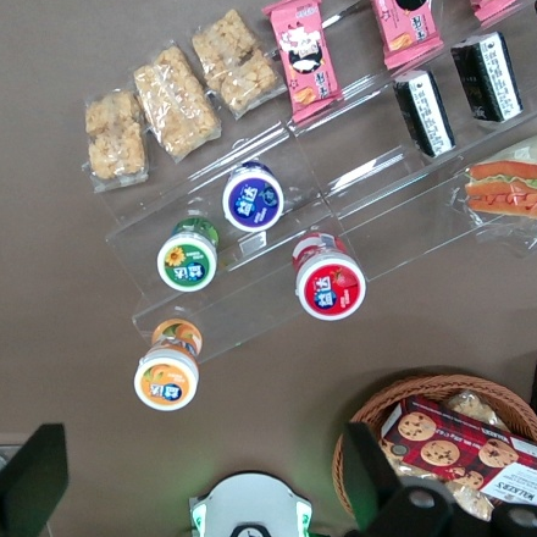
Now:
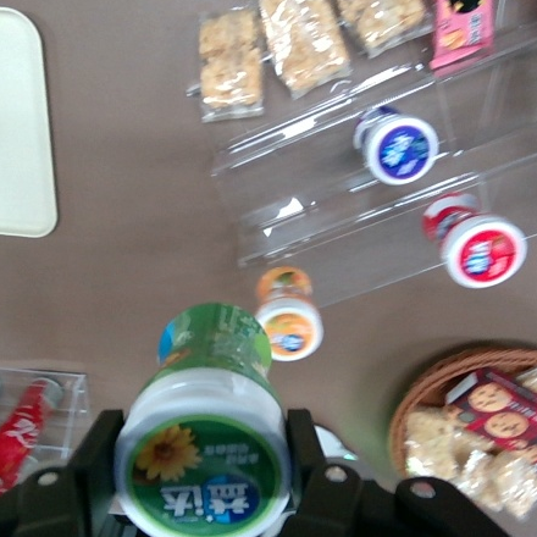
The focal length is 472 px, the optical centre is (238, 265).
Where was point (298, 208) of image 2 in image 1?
hidden
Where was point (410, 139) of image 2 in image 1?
[255, 190]
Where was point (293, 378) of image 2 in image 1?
[228, 428]
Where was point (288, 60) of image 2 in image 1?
[165, 129]
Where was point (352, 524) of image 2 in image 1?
on the gripper
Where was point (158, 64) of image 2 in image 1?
[56, 145]
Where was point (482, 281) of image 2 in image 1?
[335, 313]
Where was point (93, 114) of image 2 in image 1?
[4, 195]
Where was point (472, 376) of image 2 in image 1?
[399, 406]
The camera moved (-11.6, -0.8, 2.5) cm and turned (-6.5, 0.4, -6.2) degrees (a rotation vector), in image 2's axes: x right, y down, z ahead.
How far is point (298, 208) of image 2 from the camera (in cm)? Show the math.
Same point in image 1: hidden, so can't triangulate
Estimated depth ≈ 58.8 cm
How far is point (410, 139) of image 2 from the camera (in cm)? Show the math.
Same point in image 1: (255, 190)
Lens distortion: small
Corrected for the turn = (255, 190) rotated by (6.5, -0.4, 6.2) degrees = (263, 136)
Shift in x = 263 - 410 = -147 px
Pixels from centre = 263 - 238 = 25 px
Depth = (focal length · move right - pixels from centre · move ahead) / shift = (472 · (-11.6) - 25 · 2.5) / (-147) = (-5475.2 - 62.5) / (-147) = -5537.7 / (-147) = 37.7 cm
